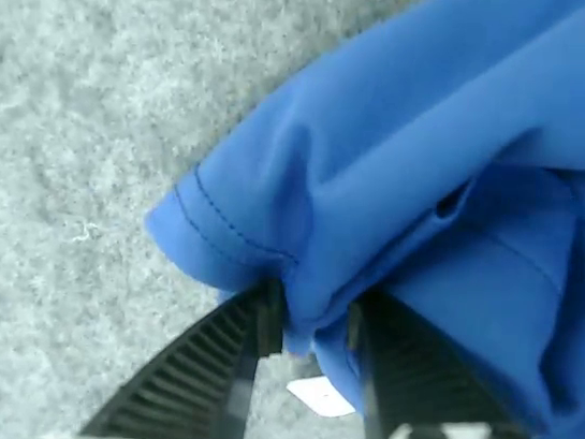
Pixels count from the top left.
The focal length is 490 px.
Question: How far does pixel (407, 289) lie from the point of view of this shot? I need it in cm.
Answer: 12.8 cm

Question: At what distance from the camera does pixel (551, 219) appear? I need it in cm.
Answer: 12.1 cm

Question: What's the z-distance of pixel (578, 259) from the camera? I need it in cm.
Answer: 12.3 cm

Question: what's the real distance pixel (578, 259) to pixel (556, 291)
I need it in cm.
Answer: 1.2 cm

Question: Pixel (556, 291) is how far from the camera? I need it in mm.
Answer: 118 mm

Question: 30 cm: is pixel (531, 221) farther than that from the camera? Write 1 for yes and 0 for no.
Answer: 0

